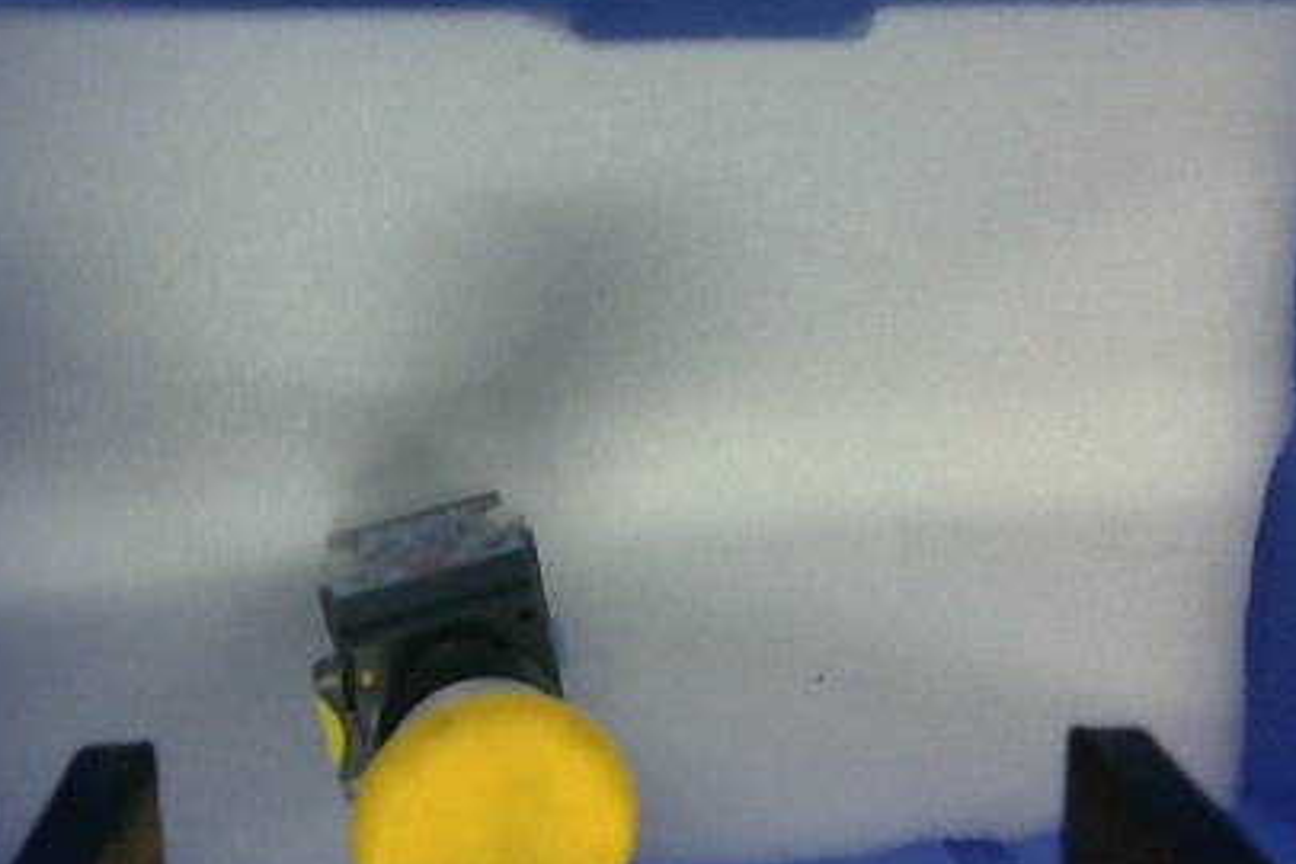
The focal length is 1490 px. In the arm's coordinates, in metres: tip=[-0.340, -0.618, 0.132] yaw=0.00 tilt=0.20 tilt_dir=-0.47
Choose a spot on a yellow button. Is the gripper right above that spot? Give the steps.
Yellow button: at (497, 808)
Going straight down, the gripper lands at: (452, 439)
Error right in the picture ≈ -0.006 m (as if seen from straight overhead; perspective puts the point's pixel right of the landing spot)
Error up in the picture ≈ -0.025 m
Picture right, in the arm's axes = (cos(yaw), sin(yaw)) = (cos(0.00), sin(0.00)) = (1.000, 0.000)
Picture up, in the arm's axes = (-sin(yaw), cos(yaw)) = (0.000, 1.000)
Move = error right × picture right + error up × picture up = -0.006 × (1.000, 0.000) + (-0.025) × (0.000, 1.000) = (-0.006, -0.025) m
New position = tip + move = (-0.340, -0.618) + (-0.006, -0.025) = (-0.346, -0.643) m
Distance to move = √((-0.006)² + (-0.025)²) = 0.026 m
Lined up (within 0.02 m)? 0.026 ≥ 0.02, so no
